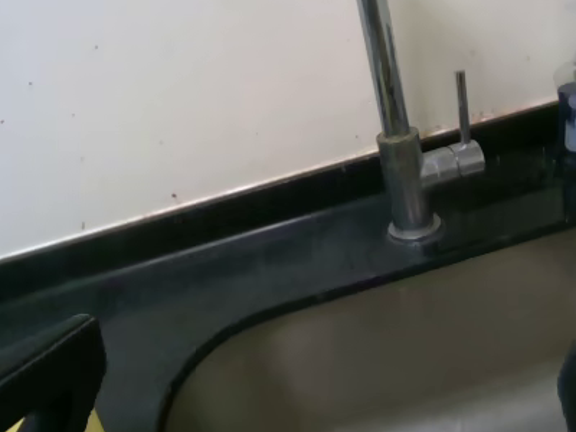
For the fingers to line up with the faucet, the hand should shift 68 millimeters right.
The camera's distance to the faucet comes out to 421 millimeters.
